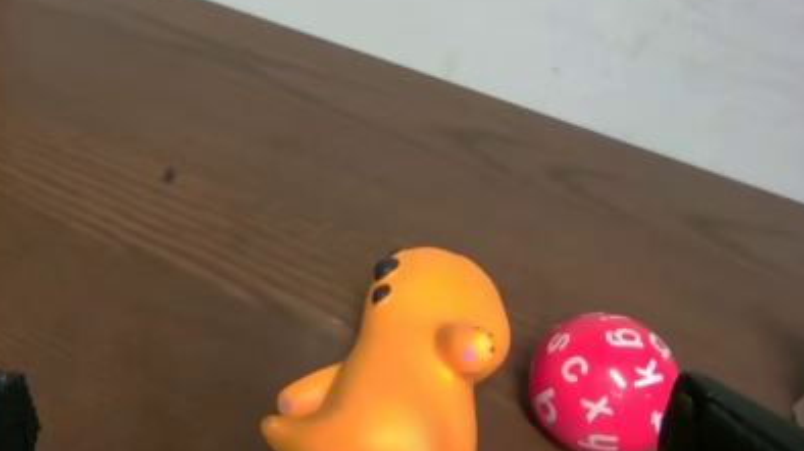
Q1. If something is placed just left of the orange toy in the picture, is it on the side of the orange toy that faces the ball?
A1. No

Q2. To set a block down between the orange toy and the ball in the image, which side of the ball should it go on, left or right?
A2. Left

